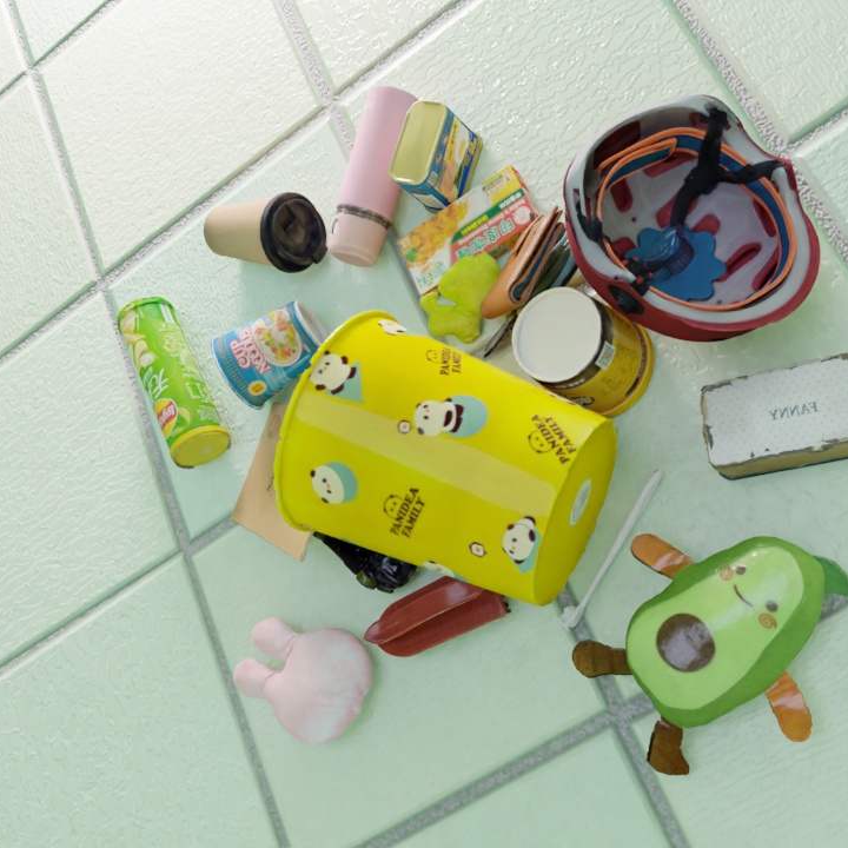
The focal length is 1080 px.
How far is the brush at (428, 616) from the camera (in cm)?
108.2
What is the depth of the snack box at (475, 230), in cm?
118.4
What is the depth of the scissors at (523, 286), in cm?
112.6
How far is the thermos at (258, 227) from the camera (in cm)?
127.6
